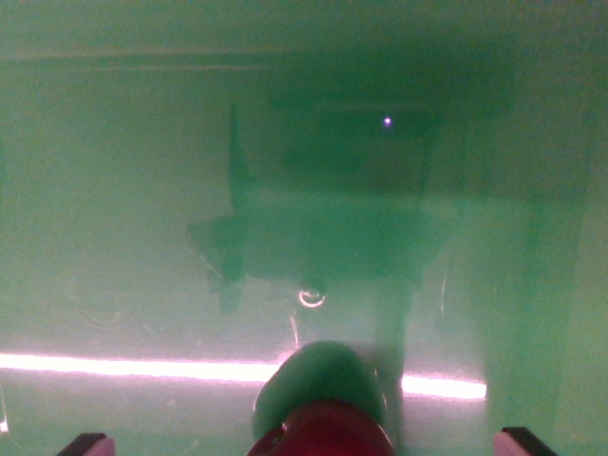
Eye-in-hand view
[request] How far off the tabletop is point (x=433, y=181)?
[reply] 0.0 cm.
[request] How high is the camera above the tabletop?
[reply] 19.7 cm.
